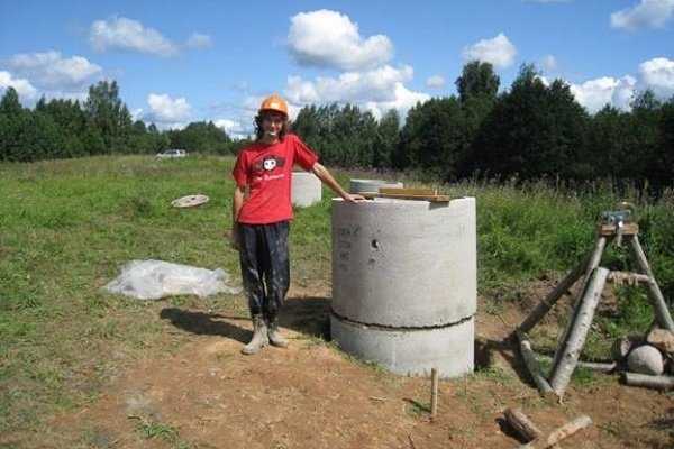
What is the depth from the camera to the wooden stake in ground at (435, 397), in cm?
380.5
